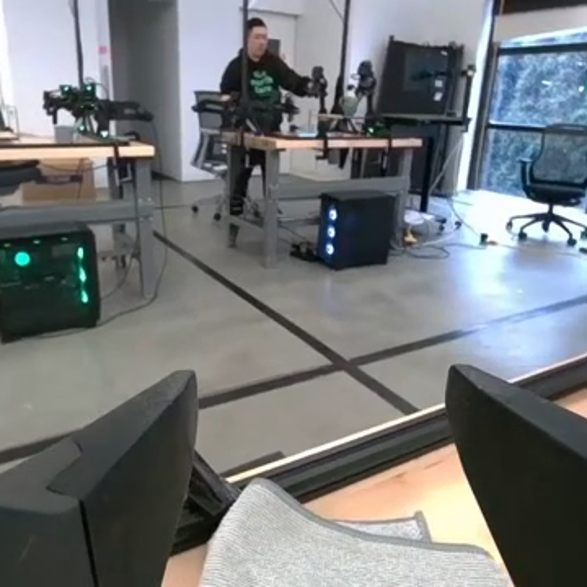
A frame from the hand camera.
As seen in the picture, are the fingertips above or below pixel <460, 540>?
above

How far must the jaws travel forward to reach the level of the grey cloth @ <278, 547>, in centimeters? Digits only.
12.3

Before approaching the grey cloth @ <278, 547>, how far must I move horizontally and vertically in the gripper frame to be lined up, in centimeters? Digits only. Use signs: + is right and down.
-0.7, 16.6

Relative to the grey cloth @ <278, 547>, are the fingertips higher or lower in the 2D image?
higher

